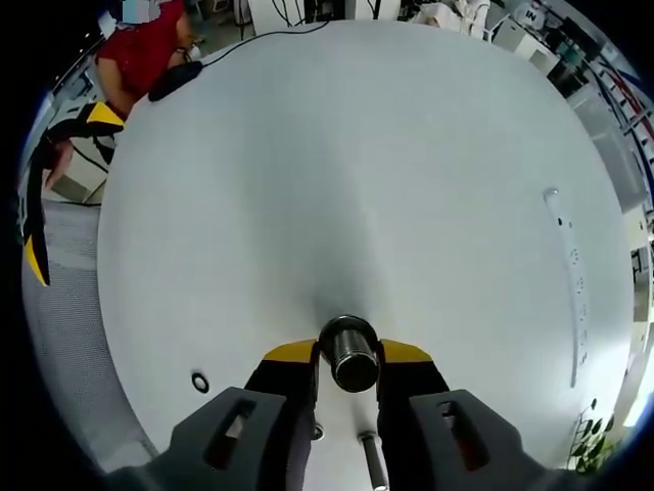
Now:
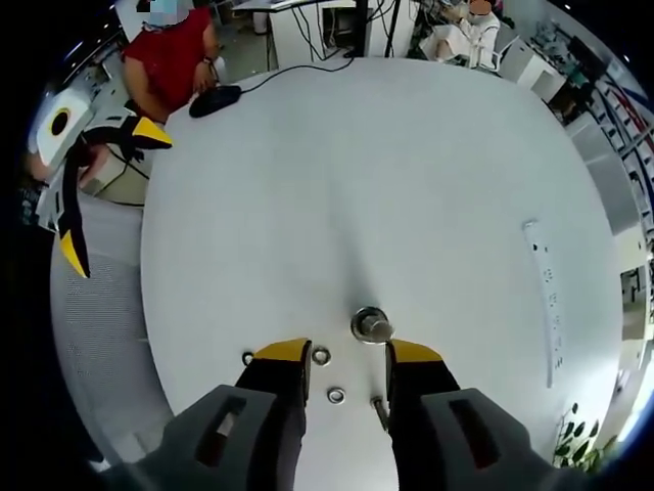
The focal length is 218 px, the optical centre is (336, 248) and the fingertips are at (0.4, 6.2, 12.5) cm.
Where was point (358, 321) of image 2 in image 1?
[333, 336]
